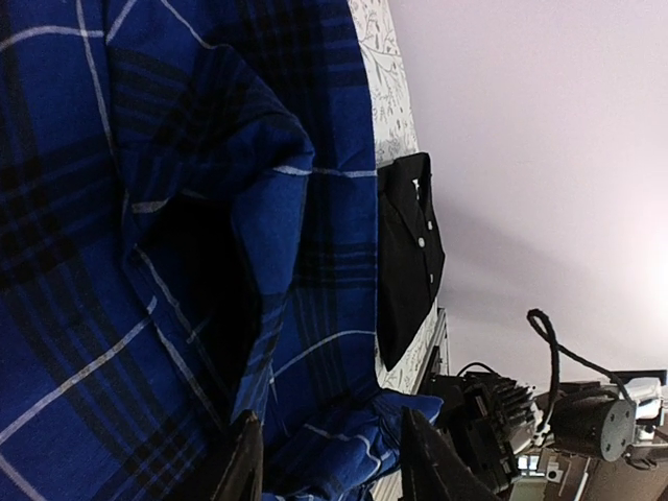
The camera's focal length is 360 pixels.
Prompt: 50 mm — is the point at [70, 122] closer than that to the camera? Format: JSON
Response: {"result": false}

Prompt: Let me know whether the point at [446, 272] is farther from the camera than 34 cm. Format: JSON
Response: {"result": true}

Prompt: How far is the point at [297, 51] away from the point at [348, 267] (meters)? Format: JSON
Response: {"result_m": 0.124}

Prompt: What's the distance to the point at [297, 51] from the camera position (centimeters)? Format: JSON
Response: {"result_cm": 14.4}

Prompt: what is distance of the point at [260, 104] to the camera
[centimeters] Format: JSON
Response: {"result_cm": 12.1}

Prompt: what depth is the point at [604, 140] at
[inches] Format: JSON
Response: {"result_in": 19.0}

